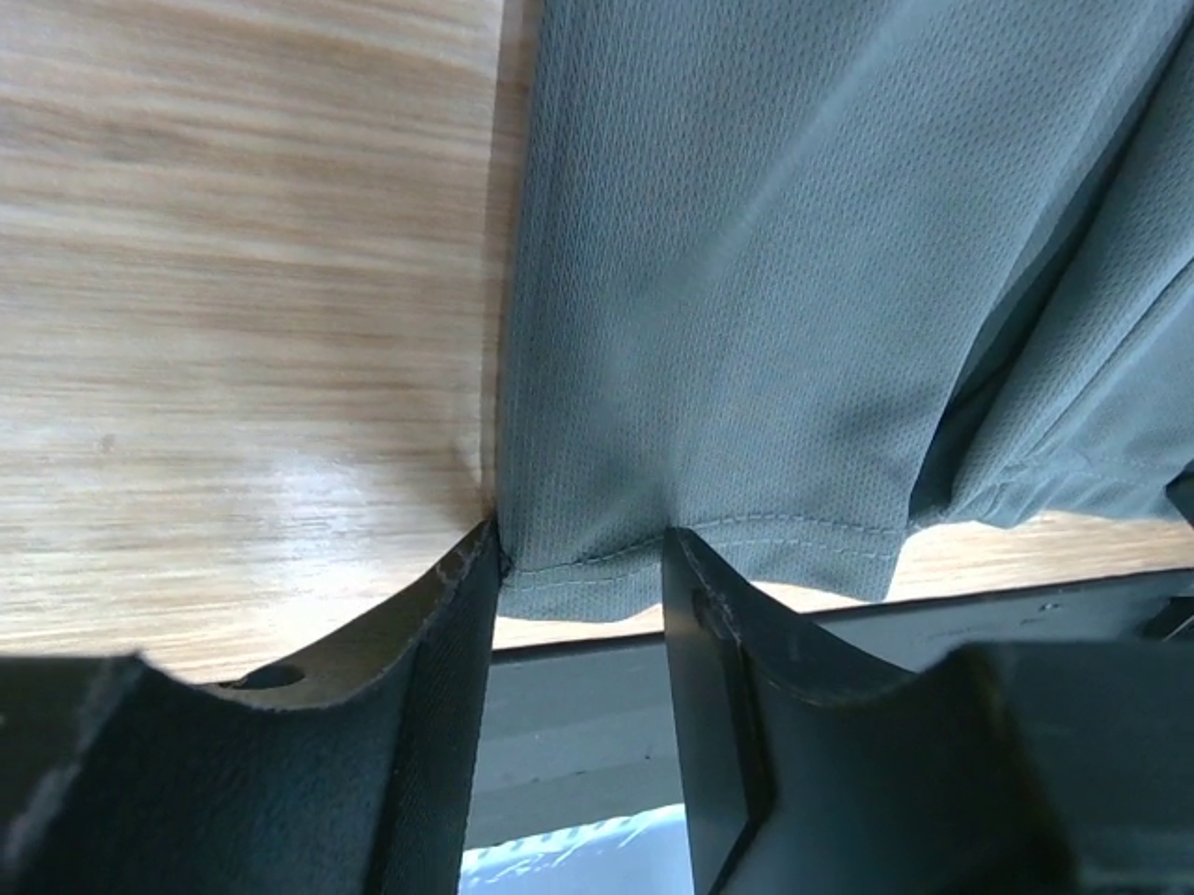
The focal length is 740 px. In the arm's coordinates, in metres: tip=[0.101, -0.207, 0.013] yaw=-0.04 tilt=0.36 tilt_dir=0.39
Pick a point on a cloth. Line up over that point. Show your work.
Cloth: at (855, 288)
Going straight down, the gripper lands at: (582, 541)
Offset right in the image ≈ 0.051 m
Offset up in the image ≈ 0.048 m
Image right, in the arm's axes = (cos(yaw), sin(yaw)) = (cos(-0.04), sin(-0.04)) = (0.999, -0.040)
Image up, in the arm's axes = (-sin(yaw), cos(yaw)) = (0.040, 0.999)
Move = offset right × image right + offset up × image up = 0.051 × (0.999, -0.040) + 0.048 × (0.040, 0.999) = (0.053, 0.046) m
New position = tip + move = (0.101, -0.207) + (0.053, 0.046) = (0.154, -0.161) m
Length of the move = √(0.053² + 0.046²) = 0.070 m
Lined up before the move (within 0.02 m)? 0.070 ≥ 0.02, so no
